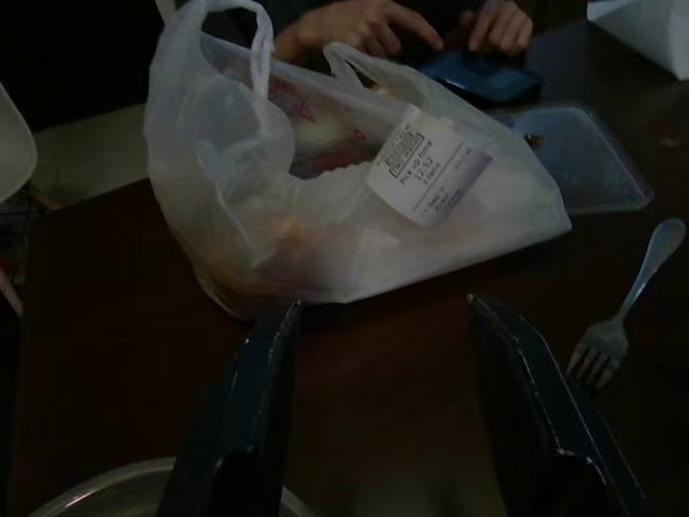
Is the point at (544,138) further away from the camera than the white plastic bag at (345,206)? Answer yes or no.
Yes.
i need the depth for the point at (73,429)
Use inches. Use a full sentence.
The distance from the camera to the point at (73,429) is 10 inches.
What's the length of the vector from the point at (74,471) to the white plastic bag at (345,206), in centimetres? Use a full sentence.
A straight line from the point at (74,471) to the white plastic bag at (345,206) would be 21 centimetres long.
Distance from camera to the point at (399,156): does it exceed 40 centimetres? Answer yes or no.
No.
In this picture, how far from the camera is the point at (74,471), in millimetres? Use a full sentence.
Measured from the camera, the point at (74,471) is 246 millimetres away.
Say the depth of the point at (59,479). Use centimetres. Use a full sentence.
The range from the camera to the point at (59,479) is 24 centimetres.
